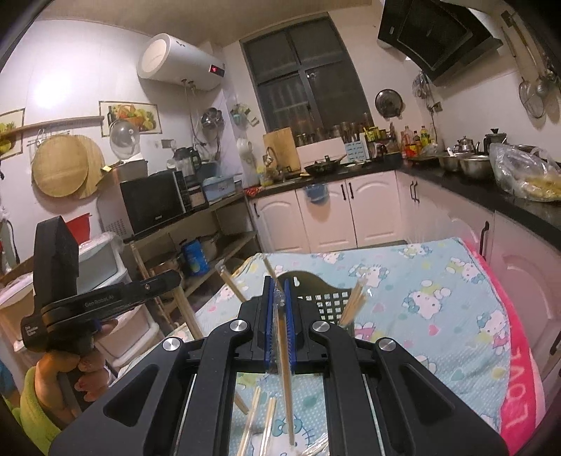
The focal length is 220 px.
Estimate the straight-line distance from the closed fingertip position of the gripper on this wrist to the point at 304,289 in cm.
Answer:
21.8

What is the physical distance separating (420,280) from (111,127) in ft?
5.723

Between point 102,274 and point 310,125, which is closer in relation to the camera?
point 102,274

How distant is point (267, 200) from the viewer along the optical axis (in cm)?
181.0

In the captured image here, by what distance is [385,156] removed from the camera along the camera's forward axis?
1.644m

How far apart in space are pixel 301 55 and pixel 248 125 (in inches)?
42.26

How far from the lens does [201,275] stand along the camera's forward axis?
120.4 cm

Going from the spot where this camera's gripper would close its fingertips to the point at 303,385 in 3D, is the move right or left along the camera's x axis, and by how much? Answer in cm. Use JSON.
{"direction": "right", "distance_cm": 3.8}

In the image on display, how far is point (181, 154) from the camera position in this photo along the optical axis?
1251 mm

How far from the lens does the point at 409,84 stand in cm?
148.3

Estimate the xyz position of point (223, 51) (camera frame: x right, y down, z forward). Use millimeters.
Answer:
(-688, -2223, 1911)

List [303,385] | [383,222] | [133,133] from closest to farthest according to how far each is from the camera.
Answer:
1. [303,385]
2. [133,133]
3. [383,222]

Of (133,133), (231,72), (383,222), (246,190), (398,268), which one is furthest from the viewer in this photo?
(231,72)

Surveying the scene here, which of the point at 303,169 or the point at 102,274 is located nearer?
the point at 102,274

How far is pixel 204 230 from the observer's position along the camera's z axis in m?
1.829

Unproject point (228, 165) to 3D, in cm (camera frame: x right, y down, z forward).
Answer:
(-50.4, -65.6, 205.4)

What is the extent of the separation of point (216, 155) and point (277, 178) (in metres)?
0.662

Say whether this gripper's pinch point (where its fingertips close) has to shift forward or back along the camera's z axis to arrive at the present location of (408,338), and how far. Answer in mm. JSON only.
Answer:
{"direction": "forward", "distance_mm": 162}

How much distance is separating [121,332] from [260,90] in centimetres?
259.1

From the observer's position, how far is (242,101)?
6.867 ft

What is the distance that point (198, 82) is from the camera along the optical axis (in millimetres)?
1563

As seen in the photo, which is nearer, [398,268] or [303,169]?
[398,268]

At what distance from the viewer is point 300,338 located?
74 mm

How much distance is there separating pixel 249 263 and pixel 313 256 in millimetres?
239

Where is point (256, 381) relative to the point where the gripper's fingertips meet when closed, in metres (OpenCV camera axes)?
(-0.039, 0.222, 0.174)

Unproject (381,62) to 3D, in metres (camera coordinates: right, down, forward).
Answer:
(1.054, -1.728, 1.515)

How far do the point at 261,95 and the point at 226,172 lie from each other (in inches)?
40.99
